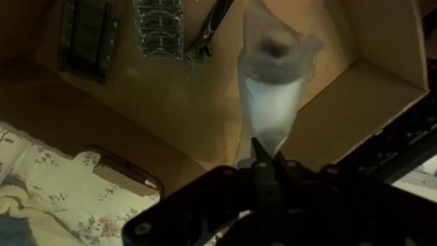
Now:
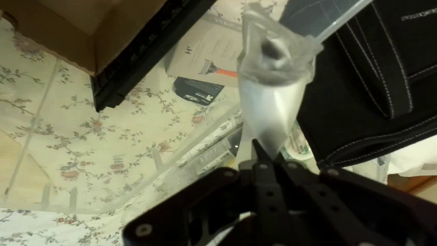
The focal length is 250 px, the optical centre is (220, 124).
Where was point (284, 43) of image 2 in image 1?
moved
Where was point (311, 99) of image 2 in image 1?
out of view
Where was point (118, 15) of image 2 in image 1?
hidden
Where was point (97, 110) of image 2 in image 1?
out of view
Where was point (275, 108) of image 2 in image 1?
moved
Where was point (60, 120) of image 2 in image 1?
out of view
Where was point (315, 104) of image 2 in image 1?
out of view
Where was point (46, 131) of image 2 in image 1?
out of view
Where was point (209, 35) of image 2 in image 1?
hidden
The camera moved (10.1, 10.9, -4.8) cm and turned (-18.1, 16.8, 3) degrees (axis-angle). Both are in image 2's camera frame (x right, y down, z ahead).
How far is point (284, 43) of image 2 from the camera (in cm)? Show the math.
Same point in image 1: it moved, so can't triangulate
Estimated depth ≈ 15.4 cm
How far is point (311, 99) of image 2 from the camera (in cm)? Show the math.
Same point in image 1: out of view, so can't triangulate
Estimated depth ≈ 43.3 cm
